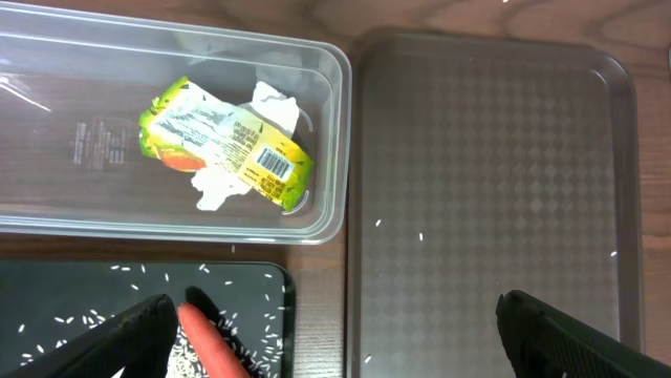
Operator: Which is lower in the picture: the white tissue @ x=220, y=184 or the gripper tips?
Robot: the gripper tips
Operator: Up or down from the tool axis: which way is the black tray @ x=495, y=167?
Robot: down
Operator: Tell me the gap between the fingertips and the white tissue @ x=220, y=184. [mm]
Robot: 222 mm
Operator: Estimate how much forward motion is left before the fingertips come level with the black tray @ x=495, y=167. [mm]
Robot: 245 mm
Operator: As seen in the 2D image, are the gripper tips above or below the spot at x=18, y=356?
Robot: above
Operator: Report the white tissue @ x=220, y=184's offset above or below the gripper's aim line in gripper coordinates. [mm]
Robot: down 51 mm
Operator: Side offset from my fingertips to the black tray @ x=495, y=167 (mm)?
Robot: right 158 mm
